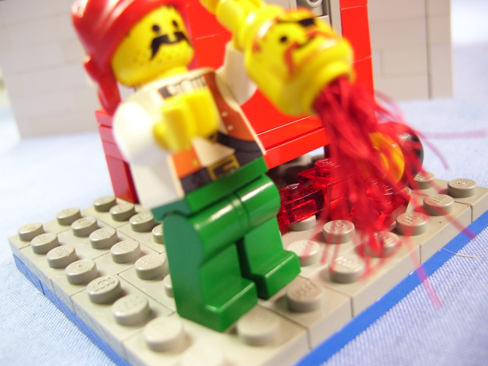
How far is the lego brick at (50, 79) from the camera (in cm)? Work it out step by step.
Edges: (17, 84), (89, 78)
Physical size ≈ 3.0 cm
Size in the image = sqrt((89 - 17)^2 + (84 - 78)^2) = 72 px
Focal length ≈ 510 px
Depth = focal length * physical size / size in the image = 510 * 3.0 / 72 = 21.2 cm
